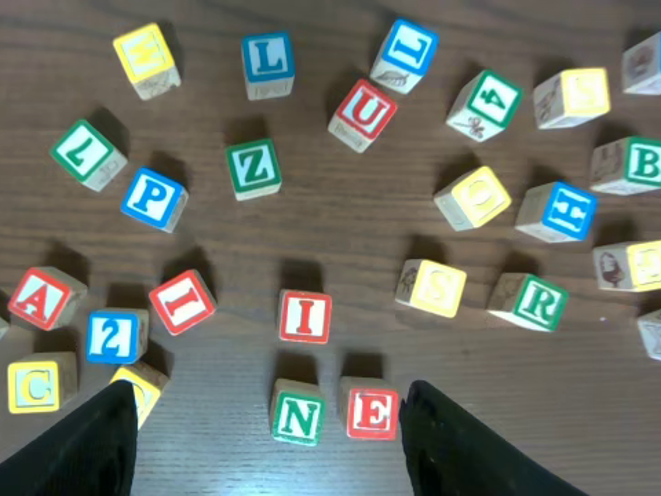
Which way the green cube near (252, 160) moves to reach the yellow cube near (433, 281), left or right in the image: right.
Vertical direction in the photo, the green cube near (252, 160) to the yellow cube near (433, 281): down.
